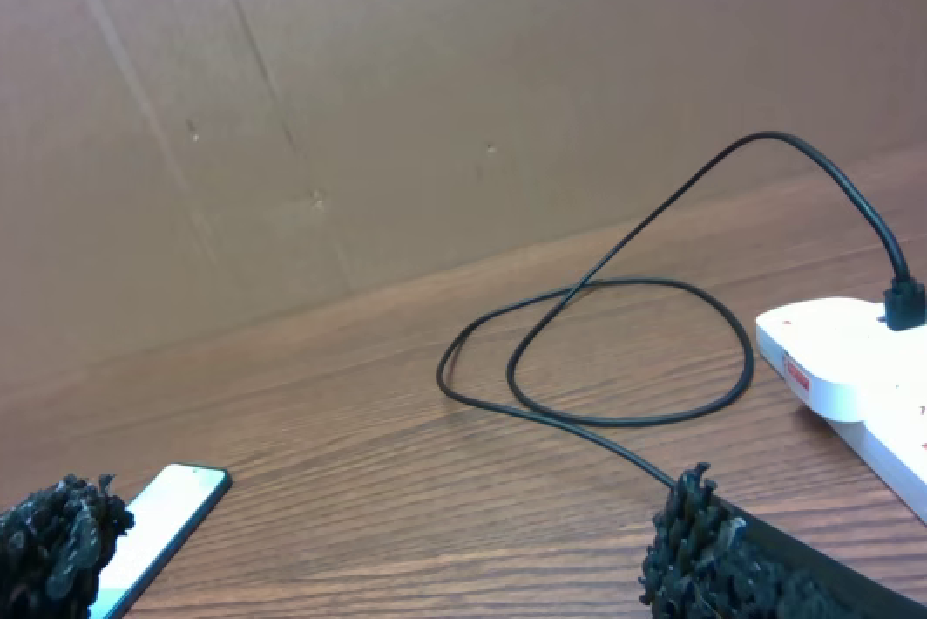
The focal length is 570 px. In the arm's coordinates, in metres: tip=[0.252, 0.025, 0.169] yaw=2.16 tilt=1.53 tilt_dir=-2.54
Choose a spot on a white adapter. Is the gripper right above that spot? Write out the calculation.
White adapter: at (868, 372)
Spot straight below the gripper: below the image
Error right in the image ≈ 0.181 m
Error up in the image ≈ 0.141 m
Image right, in the arm's axes = (cos(yaw), sin(yaw)) = (cos(2.16), sin(2.16)) = (-0.556, 0.831)
Image up, in the arm's axes = (-sin(yaw), cos(yaw)) = (-0.831, -0.556)
Move = error right × image right + error up × image up = 0.181 × (-0.556, 0.831) + 0.141 × (-0.831, -0.556) = (-0.218, 0.072) m
Goal = tip + move = (0.252, 0.025) + (-0.218, 0.072) = (0.034, 0.097) m
Length of the move = √((-0.218)² + 0.072²) = 0.230 m
Lined up (within 0.02 m)? 0.230 ≥ 0.02, so no
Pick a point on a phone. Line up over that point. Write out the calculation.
Phone: at (171, 506)
Spot straight below the gripper: below the image
Error right in the image ≈ -0.229 m
Error up in the image ≈ 0.228 m
Image right, in the arm's axes = (cos(yaw), sin(yaw)) = (cos(2.16), sin(2.16)) = (-0.556, 0.831)
Image up, in the arm's axes = (-sin(yaw), cos(yaw)) = (-0.831, -0.556)
Move = error right × image right + error up × image up = -0.229 × (-0.556, 0.831) + 0.228 × (-0.831, -0.556) = (-0.062, -0.317) m
Goal = tip + move = (0.252, 0.025) + (-0.062, -0.317) = (0.190, -0.292) m
Length of the move = √((-0.062)² + (-0.317)²) = 0.323 m
Lined up before the move (within 0.02 m)? 0.323 ≥ 0.02, so no
